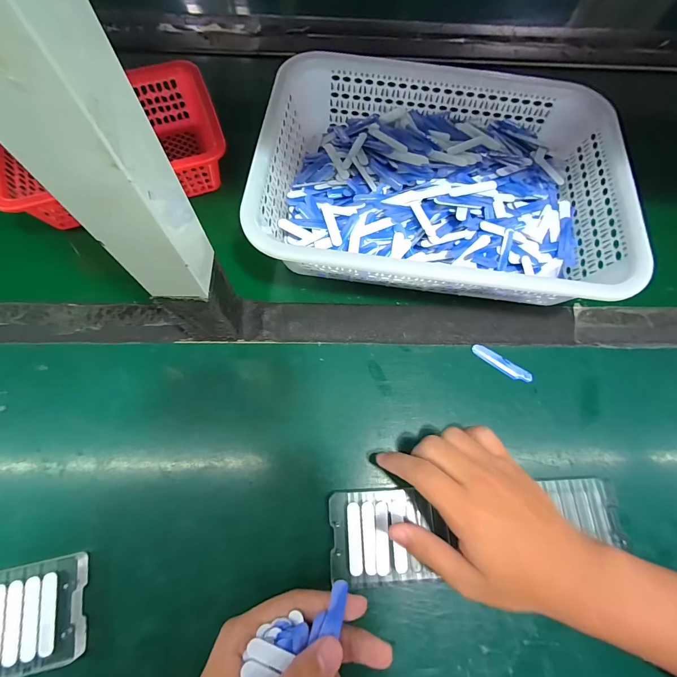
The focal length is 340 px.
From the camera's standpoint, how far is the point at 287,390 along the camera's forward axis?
32.1cm

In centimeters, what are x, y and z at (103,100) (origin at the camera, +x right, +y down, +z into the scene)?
(-9.0, -9.1, 12.8)

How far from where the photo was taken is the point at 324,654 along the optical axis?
0.198 m

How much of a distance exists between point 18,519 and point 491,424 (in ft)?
1.360

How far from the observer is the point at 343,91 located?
0.391 m

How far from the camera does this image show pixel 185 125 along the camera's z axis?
42.8 cm

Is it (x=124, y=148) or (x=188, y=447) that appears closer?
(x=124, y=148)

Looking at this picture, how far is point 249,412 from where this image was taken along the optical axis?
12.31 inches

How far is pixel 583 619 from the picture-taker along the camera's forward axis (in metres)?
0.213

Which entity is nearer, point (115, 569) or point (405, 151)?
point (115, 569)

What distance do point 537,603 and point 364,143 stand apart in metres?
0.445

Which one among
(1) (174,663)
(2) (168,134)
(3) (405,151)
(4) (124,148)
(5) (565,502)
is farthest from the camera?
(2) (168,134)

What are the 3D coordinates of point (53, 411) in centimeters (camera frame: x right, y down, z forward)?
(-25.7, 6.6, 30.3)

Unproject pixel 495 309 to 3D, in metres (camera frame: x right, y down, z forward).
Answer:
(0.166, -0.031, 0.356)

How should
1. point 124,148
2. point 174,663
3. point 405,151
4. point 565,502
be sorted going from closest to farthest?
point 124,148 → point 174,663 → point 565,502 → point 405,151

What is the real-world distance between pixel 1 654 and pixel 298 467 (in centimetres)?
23.5

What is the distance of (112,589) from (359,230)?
377 millimetres

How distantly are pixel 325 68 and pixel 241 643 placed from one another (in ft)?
1.684

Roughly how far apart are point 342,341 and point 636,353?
0.304m

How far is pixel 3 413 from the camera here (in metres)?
0.303

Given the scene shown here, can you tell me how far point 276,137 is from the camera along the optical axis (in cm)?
33.6

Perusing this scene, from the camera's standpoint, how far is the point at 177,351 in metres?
0.324
